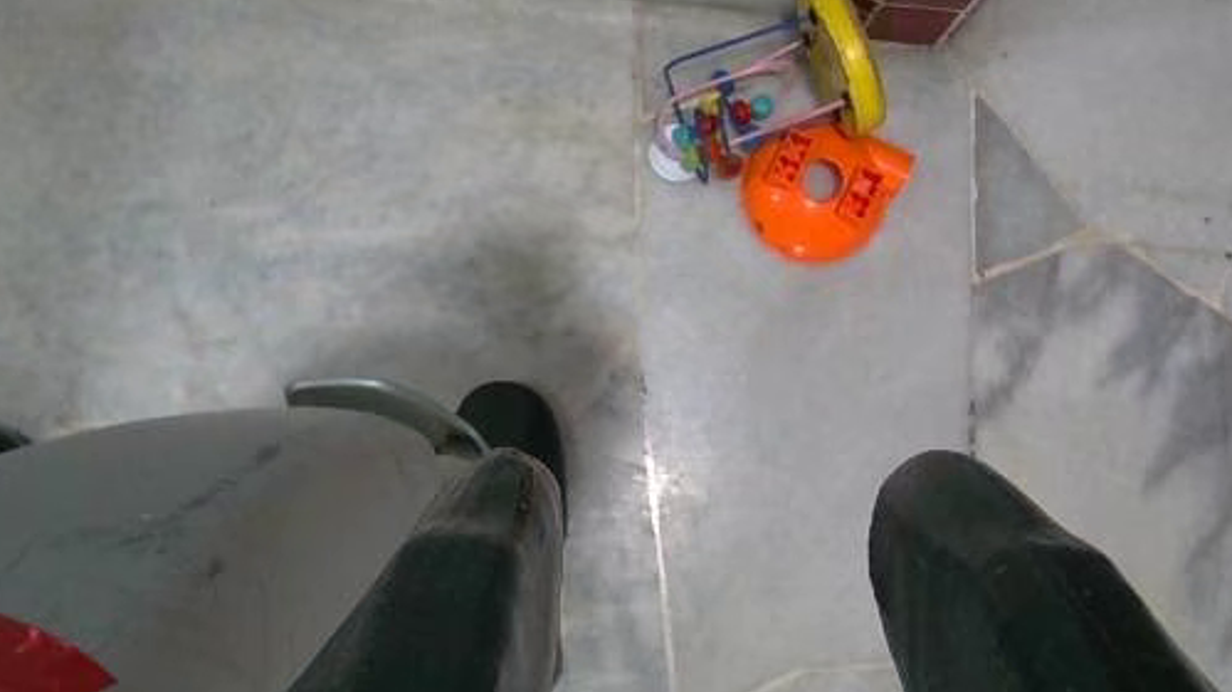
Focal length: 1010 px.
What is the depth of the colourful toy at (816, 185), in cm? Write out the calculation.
True size ≈ 8.2 cm
Edges: (759, 148), (877, 224)
Size in the image = √((877 − 759)² + (224 − 148)²) = 140 px
Distance = focal length × true size / size in the image = 1010 × 8.2 / 140 = 59.2 cm
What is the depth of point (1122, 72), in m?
0.61
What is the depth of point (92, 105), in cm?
60.1
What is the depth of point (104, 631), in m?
0.12
